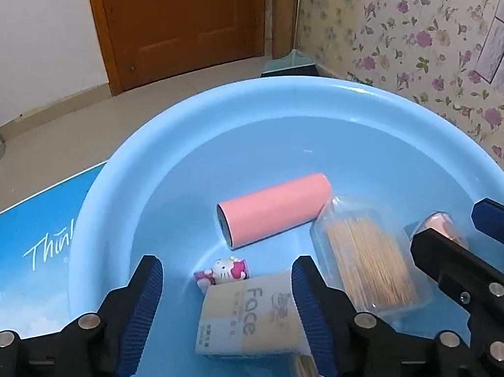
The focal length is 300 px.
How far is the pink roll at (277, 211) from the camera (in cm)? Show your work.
True size ≈ 3.3 cm
Edge pixels: (269, 187), (284, 230)
Size in pixels = √((284 - 269)² + (230 - 187)²) = 46 px
Depth = focal length · true size / size in pixels = 300 · 3.3 / 46 = 21.5 cm
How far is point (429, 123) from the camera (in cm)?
18.1
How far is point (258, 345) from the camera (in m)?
0.14
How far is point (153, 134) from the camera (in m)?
0.17
